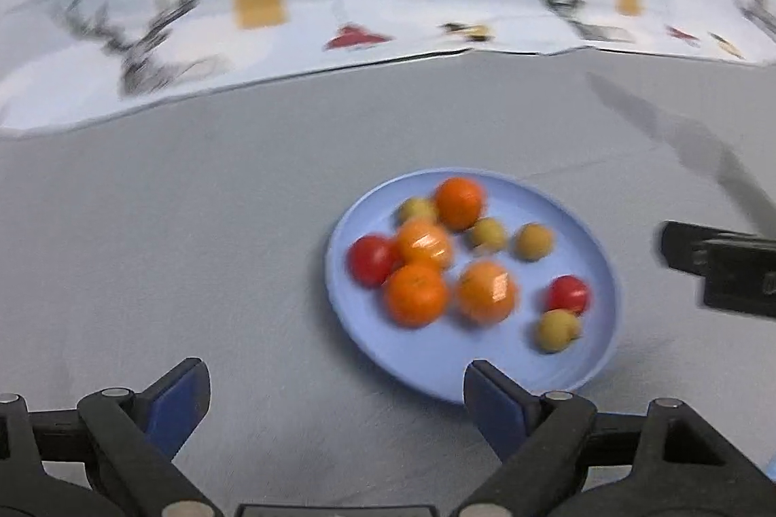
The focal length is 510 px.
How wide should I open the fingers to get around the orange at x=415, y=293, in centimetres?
3.9 cm
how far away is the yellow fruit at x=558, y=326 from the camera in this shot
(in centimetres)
28.8 cm
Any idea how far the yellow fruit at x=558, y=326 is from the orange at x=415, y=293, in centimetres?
9.3 cm
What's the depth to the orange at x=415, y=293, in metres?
0.300 m
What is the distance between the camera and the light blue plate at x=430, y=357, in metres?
0.296 m
